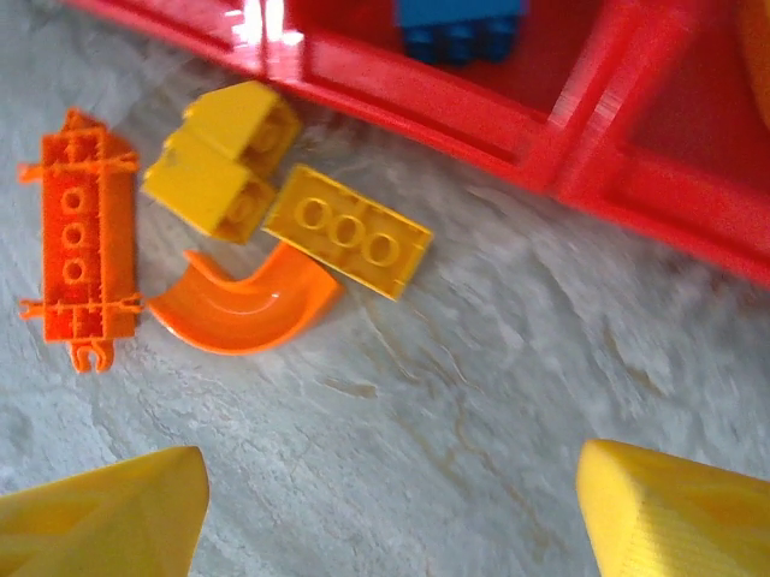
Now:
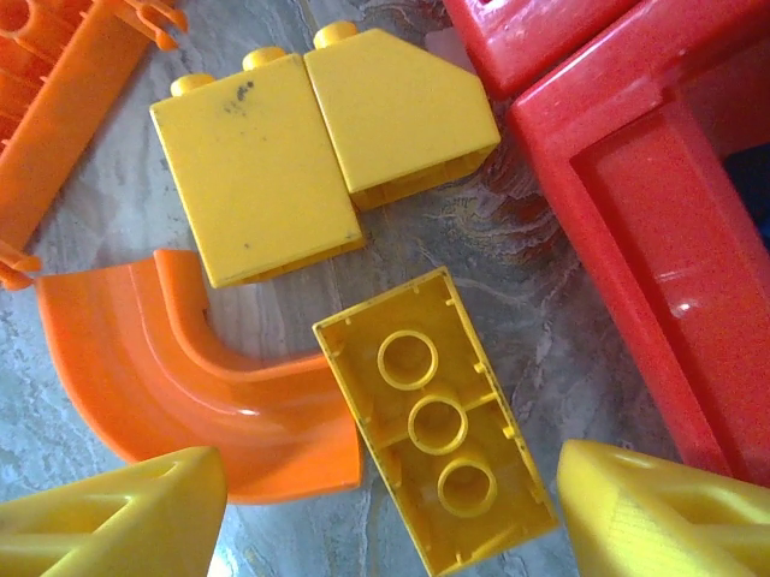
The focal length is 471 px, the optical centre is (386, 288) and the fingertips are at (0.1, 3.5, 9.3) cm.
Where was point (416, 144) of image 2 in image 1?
[247, 122]
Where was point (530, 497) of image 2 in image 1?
[412, 232]
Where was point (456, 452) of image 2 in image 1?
[366, 237]
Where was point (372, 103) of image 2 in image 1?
[220, 121]
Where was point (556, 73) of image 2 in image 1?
[271, 54]
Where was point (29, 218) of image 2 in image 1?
[127, 284]
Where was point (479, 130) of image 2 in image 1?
[266, 97]
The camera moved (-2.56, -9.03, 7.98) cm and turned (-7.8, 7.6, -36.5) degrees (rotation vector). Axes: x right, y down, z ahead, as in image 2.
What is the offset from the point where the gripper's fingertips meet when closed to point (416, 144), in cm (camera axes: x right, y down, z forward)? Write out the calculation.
Match in image 1: (247, 122)
Lens distortion: small
Without the rotation = (247, 122) rotated by (7.8, -7.6, 36.5) degrees = (331, -35)
Disparity in y = -35 - 144 = -179 px
Pixels from centre = -35 - 288 = -323 px
Depth = (focal length * move down - pixels from centre * move ahead) / disparity = (471 * (-9.03) - (-323) * 7.98) / (-179) = (-4253.13 - (-2577.54)) / (-179) = -1675.59 / (-179) = 9.4 cm
Right of the camera = (x - centre x) * depth / focal length = (416 - 386) * 9.4 / 471 = 0.6 cm
Down from the camera = (y - centre y) * depth / focal length = (144 - 288) * 9.4 / 471 = -2.9 cm
Offset = (right, down, depth) - fingertips = (0.6, -2.9, 9.4) - (0.1, 3.5, 9.3) = (0.5, -6.4, 0.1) cm
Between the fingers? no
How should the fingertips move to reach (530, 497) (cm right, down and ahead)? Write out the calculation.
Match in image 1: (412, 232)
Lens distortion: small
Without the rotation = (412, 232) rotated by (7.8, -7.6, 36.5) degrees = (402, 178)
Disparity in y = 178 - 497 = -319 px
Pixels from centre = 178 - 288 = -110 px
Depth = (focal length * move down - pixels from centre * move ahead) / disparity = (471 * (-9.03) - (-110) * 7.98) / (-319) = (-4253.13 - (-877.8)) / (-319) = -3375.33 / (-319) = 10.6 cm
Right of the camera = (x - centre x) * depth / focal length = (530 - 386) * 10.6 / 471 = 3.2 cm
Down from the camera = (y - centre y) * depth / focal length = (497 - 288) * 10.6 / 471 = 4.7 cm
Offset = (right, down, depth) - fingertips = (3.2, 4.7, 10.6) - (0.1, 3.5, 9.3) = (3.1, 1.2, 1.3) cm
Between the fingers? maybe
